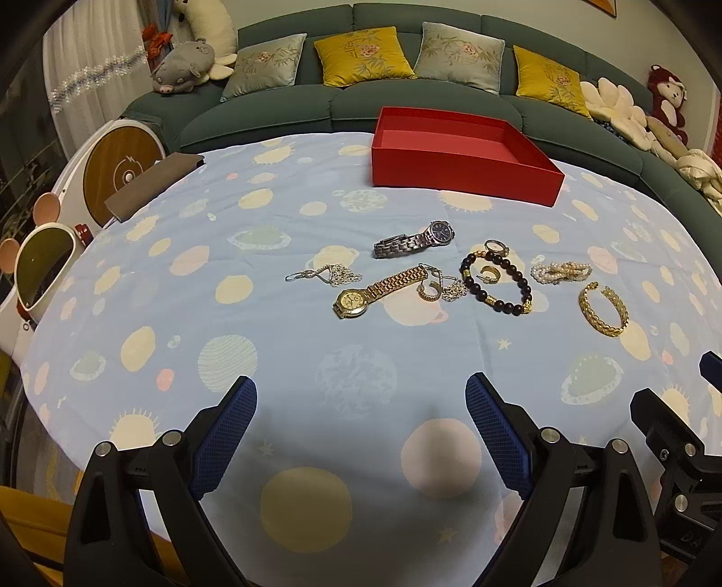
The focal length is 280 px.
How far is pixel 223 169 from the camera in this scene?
1.284ft

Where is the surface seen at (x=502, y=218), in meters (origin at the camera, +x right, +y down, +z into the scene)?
(0.151, -0.091, 0.265)

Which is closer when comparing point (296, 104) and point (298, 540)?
point (298, 540)

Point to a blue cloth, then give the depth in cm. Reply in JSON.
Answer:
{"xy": [190, 316], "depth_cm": 20.3}

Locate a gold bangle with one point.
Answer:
(603, 308)

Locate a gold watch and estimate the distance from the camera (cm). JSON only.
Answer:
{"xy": [377, 291], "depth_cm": 20.7}

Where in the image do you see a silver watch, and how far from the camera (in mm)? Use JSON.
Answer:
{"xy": [413, 240], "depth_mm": 229}

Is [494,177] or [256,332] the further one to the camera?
[494,177]

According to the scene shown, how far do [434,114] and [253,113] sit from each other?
2.621 feet

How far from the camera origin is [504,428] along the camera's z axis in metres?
0.08

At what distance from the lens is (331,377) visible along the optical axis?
0.17 m

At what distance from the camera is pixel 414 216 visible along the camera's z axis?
269mm

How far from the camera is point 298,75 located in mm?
1041

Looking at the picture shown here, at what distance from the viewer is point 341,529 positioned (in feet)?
0.36

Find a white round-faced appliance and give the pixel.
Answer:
(118,172)

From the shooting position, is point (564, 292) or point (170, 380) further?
point (564, 292)

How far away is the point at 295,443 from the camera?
0.14 metres

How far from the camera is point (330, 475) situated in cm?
13.1

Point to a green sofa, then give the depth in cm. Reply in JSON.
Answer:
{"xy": [280, 109], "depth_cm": 82.5}

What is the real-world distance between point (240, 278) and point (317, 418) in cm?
14.0

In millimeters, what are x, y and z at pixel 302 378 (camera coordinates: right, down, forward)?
(-38, 47, 169)

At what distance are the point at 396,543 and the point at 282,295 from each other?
188 millimetres

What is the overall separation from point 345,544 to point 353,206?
29.0cm
